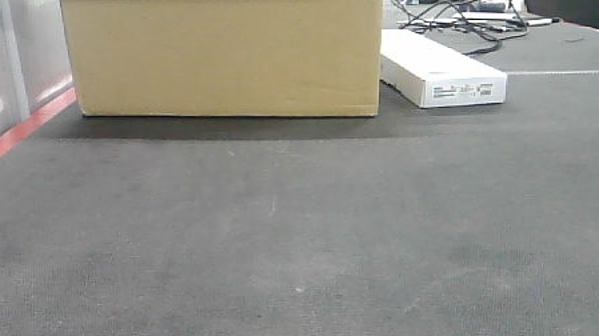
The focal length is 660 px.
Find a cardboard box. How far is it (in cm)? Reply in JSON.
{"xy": [167, 39], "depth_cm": 92.9}
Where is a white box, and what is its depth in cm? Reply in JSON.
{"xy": [434, 75], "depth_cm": 103.1}
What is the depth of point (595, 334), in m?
0.435
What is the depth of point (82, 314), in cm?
46.7
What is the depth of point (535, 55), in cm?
145.4
